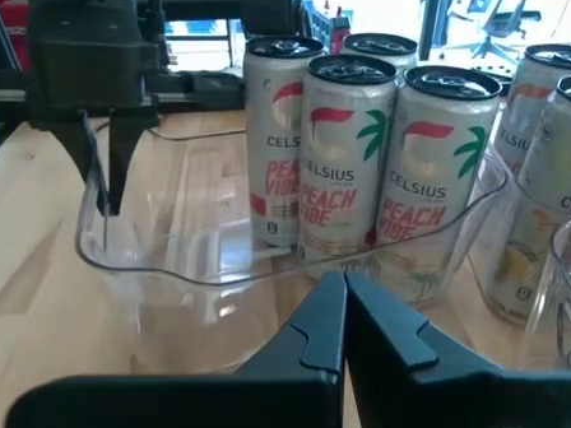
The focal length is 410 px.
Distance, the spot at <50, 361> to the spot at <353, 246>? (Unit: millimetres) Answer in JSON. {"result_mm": 218}
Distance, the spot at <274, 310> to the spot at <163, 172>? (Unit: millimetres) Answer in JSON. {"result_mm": 238}
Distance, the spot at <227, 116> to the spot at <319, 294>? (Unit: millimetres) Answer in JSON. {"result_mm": 535}
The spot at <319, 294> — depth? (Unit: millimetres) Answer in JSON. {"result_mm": 88}
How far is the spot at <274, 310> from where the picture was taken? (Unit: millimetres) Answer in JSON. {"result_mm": 311}
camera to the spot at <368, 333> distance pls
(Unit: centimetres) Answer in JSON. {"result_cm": 7.5}
